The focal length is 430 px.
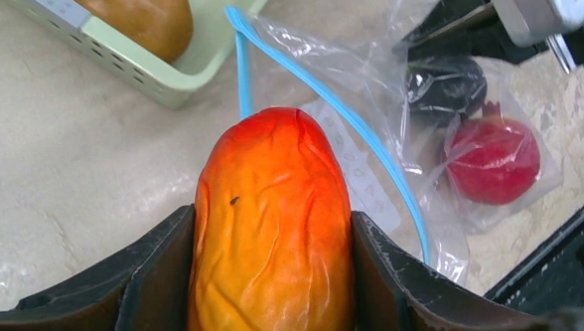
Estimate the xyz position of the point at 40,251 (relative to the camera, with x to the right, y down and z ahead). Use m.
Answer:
(-0.149, 0.051, 0.257)

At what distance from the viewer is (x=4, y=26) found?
0.879ft

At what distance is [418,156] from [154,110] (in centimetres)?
21.8

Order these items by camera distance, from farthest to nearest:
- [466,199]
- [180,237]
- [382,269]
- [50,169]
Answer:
1. [466,199]
2. [50,169]
3. [180,237]
4. [382,269]

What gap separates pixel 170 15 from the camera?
0.256 metres

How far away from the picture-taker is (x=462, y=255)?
14.53 inches

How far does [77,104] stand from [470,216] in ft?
1.071

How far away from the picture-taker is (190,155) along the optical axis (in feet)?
0.981

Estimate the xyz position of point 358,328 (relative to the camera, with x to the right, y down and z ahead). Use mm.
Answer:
(17, 41, 110)

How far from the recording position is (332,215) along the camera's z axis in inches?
4.67

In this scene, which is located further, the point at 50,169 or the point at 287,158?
the point at 50,169

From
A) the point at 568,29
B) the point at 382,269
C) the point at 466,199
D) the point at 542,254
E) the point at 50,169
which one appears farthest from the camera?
the point at 542,254

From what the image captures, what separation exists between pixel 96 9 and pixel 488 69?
1.167 feet

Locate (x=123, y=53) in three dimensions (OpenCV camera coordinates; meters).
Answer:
(-0.084, -0.056, 0.212)

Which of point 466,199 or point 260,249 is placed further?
point 466,199

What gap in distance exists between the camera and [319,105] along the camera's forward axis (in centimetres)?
34.2

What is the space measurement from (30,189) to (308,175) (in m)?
0.214

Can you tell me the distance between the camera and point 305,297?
102 mm

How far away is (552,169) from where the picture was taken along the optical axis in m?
0.429

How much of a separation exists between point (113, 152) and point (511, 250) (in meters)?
0.351

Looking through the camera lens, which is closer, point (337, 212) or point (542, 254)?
point (337, 212)

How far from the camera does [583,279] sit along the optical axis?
0.417 m

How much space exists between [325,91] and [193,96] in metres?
0.127
